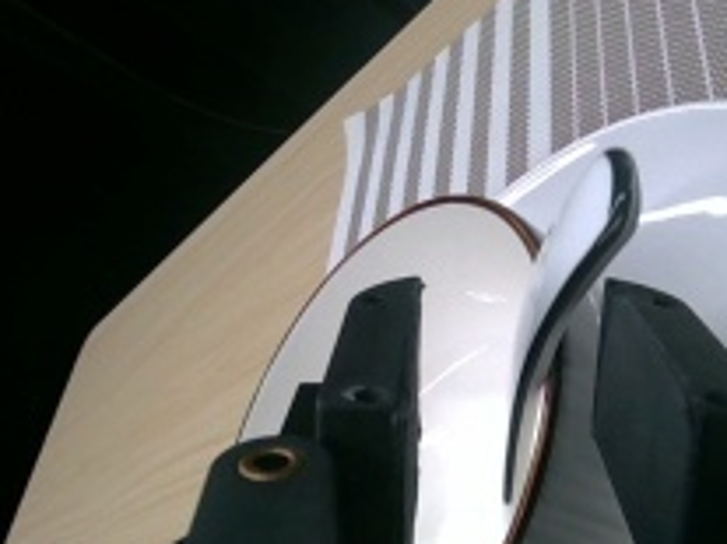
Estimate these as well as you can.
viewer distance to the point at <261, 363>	408mm
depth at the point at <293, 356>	211mm
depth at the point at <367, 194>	394mm
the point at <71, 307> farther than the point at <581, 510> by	1370mm
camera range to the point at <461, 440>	193mm
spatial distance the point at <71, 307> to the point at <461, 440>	1397mm
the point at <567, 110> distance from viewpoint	278mm
